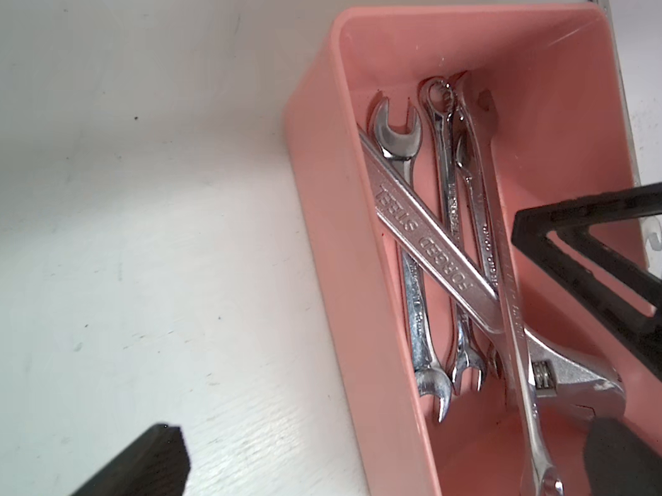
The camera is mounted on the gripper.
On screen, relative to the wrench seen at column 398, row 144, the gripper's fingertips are lower.
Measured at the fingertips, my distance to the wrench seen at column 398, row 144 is 0.163 meters.
